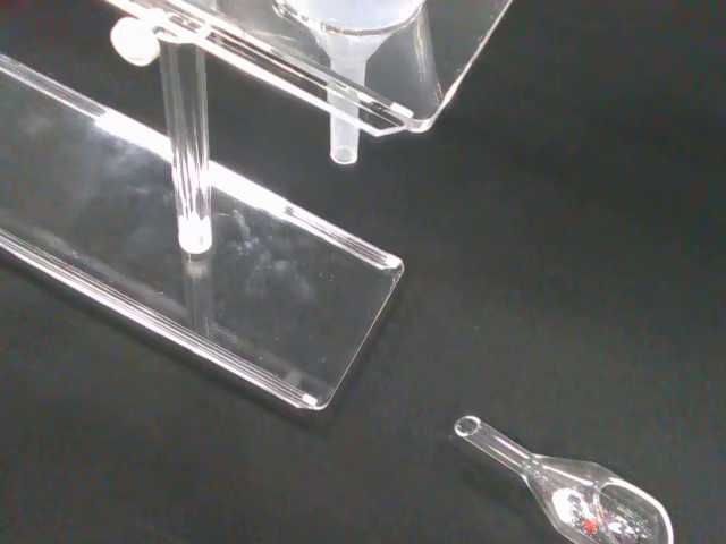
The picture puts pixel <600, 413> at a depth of 348 mm.
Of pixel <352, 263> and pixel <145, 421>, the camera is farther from pixel <352, 263>.
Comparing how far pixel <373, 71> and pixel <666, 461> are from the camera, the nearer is pixel <373, 71>.
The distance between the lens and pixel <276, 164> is 392 mm.
